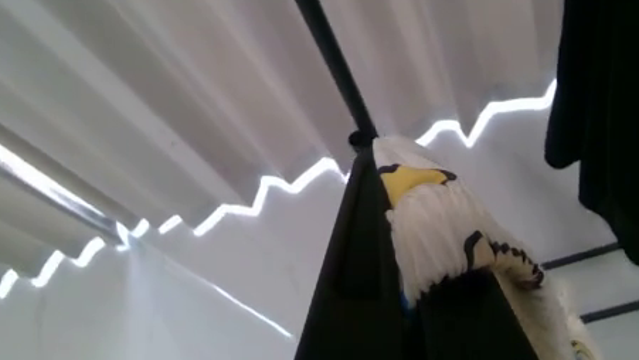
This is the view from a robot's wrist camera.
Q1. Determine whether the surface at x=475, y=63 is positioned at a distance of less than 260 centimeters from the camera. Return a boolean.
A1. True

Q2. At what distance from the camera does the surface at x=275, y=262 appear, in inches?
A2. Looks like 54.6 inches.

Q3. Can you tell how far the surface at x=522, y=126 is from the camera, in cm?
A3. Approximately 134.6 centimeters.

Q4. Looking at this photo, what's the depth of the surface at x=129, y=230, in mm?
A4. 1634 millimeters from the camera.

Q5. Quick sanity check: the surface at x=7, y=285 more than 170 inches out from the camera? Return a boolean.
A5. False

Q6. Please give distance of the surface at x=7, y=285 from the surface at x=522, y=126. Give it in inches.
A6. Around 73.2 inches, point to point.

